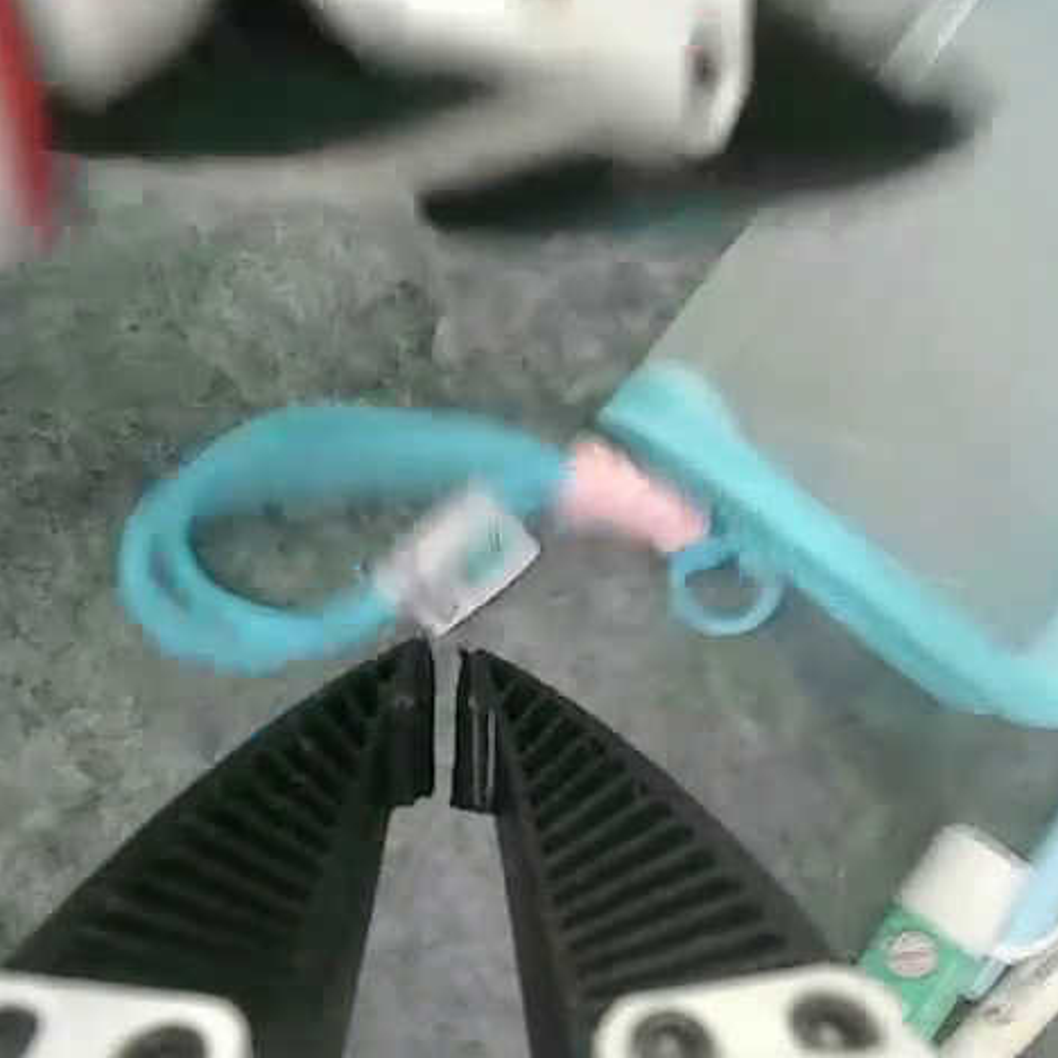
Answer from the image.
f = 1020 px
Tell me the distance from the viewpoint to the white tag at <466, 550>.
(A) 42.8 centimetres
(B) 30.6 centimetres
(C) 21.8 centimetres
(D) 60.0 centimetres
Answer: C
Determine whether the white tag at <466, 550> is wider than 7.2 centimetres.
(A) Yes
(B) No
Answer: B
